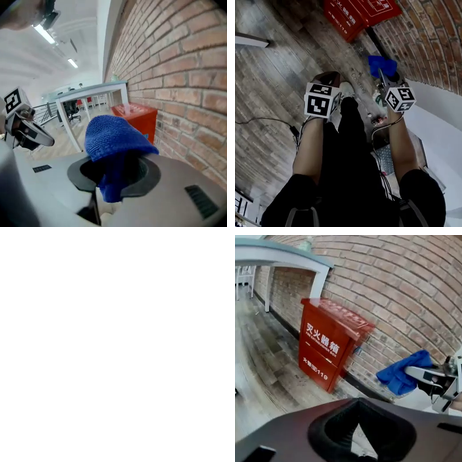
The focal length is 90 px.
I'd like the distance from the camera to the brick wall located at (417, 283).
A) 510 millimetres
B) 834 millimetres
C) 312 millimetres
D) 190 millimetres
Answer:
C
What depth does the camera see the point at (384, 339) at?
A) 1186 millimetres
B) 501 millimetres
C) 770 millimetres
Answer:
B
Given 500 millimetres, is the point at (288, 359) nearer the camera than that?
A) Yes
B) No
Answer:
B
